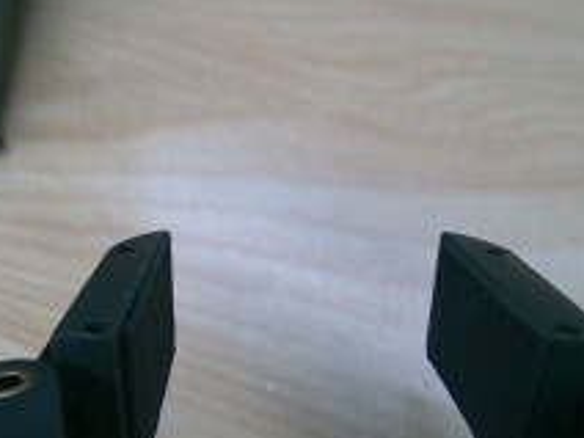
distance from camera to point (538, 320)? Around 7.7 cm
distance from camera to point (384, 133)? Around 16.5 cm
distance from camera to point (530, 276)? Around 9.0 cm
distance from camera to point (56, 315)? Around 14.9 cm
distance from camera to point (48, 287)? Around 15.3 cm
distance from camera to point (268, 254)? Around 15.0 cm
